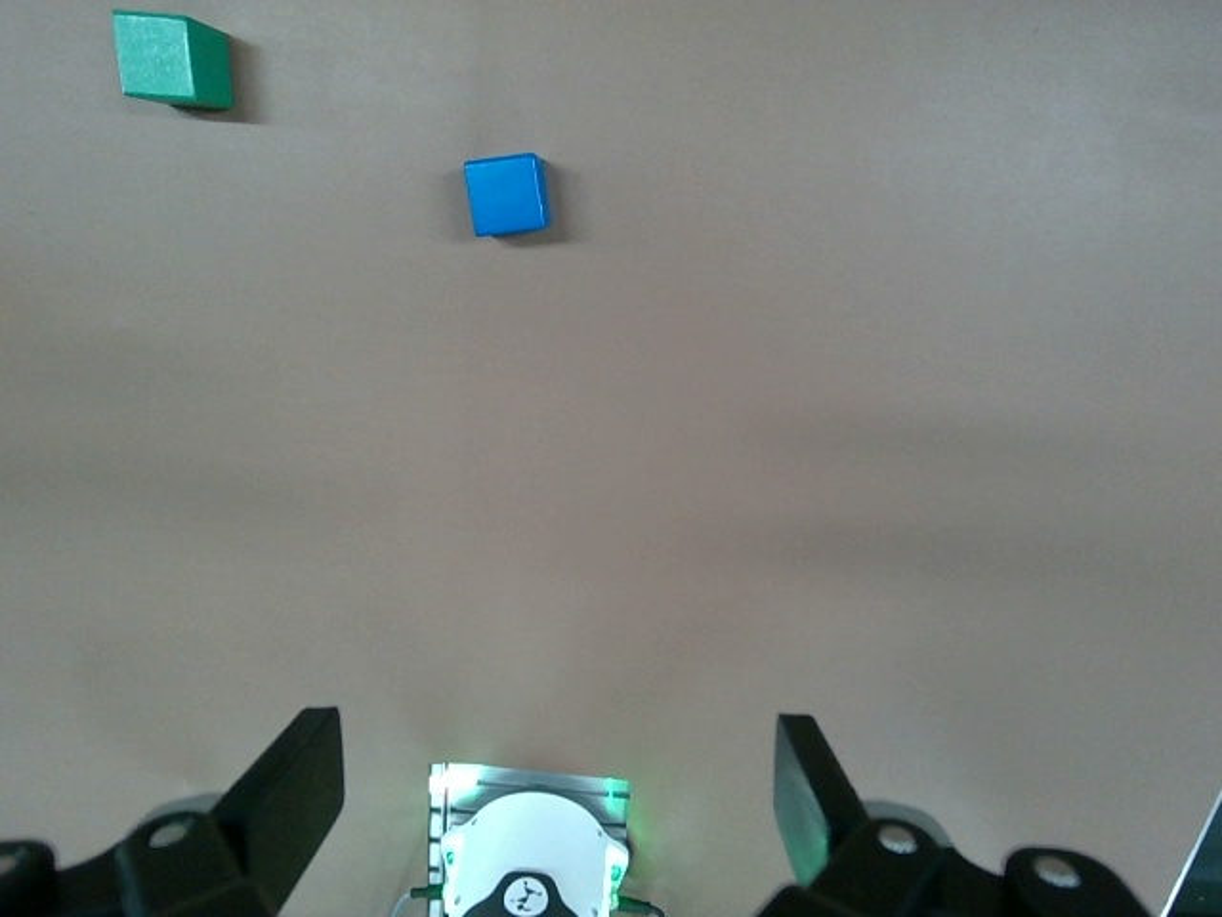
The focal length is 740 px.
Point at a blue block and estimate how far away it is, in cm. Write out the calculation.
Location: (506, 186)
Edge pixels: (470, 200), (546, 189)
Size in pixels = sqrt((546 - 470)**2 + (200 - 189)**2) = 77 px
True size ~ 5.3 cm
Depth = focal length * true size / size in pixels = 740 * 5.3 / 77 = 50.9 cm
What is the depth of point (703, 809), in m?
0.734
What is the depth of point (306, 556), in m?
0.649
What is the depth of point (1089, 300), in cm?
56.9
